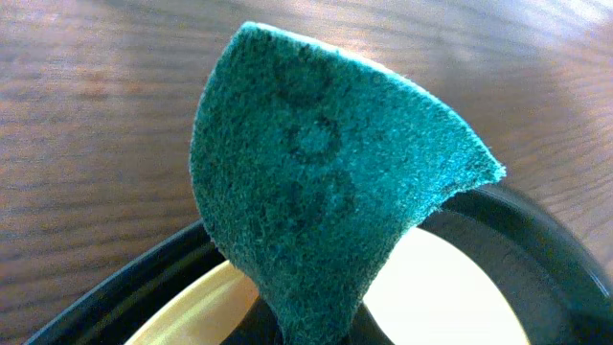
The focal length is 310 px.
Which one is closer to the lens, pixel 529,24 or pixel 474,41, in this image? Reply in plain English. The closer one is pixel 474,41.
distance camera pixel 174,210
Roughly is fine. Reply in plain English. The depth is 11 cm.
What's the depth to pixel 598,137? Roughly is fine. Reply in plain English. That's 26 cm.
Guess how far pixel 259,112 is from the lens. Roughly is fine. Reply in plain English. Its depth is about 7 cm.
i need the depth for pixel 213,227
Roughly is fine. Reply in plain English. Its depth is about 7 cm.
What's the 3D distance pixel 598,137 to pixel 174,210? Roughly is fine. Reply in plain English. About 33 cm.
